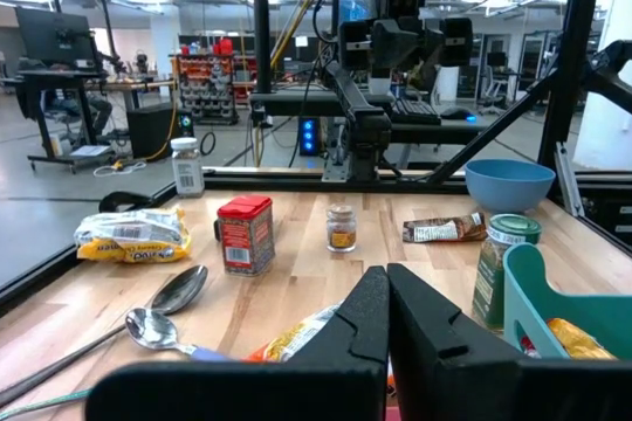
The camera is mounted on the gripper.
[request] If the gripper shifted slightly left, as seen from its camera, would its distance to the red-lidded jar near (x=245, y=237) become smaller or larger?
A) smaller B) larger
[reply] A) smaller
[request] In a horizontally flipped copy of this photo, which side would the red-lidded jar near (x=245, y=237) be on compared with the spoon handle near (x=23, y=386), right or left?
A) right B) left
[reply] B) left
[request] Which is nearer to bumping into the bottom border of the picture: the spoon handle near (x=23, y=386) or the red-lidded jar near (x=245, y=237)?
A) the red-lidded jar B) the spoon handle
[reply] B) the spoon handle
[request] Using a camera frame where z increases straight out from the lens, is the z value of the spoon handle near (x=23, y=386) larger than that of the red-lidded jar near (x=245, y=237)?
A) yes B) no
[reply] B) no
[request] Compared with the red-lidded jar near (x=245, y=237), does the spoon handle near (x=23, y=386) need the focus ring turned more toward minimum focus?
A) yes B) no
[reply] A) yes
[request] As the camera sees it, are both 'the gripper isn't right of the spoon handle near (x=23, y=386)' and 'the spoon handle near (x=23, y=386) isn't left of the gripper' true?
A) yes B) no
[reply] B) no
